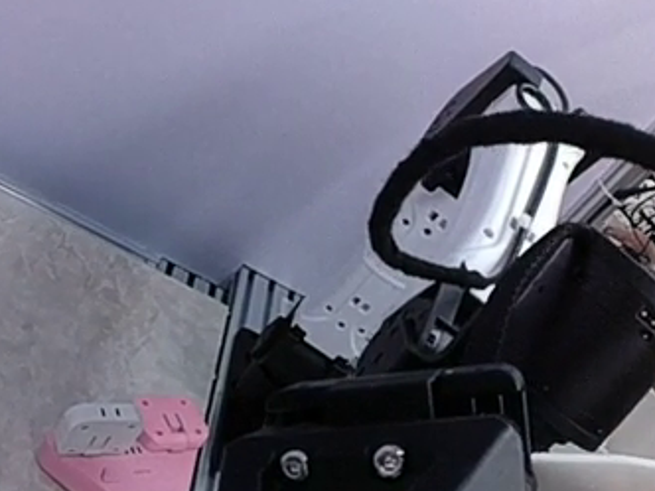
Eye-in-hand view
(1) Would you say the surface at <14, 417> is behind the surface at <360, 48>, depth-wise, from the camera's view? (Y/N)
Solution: N.
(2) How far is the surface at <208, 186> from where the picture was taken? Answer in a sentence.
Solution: The surface at <208, 186> lies at roughly 82 cm from the camera.
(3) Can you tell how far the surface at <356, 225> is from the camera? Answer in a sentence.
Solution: The distance between the lens and the surface at <356, 225> is 85 cm.
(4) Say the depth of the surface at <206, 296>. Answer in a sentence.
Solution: From the lens, the surface at <206, 296> is about 81 cm away.
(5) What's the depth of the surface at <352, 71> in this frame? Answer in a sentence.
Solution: The estimated depth of the surface at <352, 71> from the camera is 74 cm.
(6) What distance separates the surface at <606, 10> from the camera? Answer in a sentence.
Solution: The distance between the lens and the surface at <606, 10> is 68 cm.
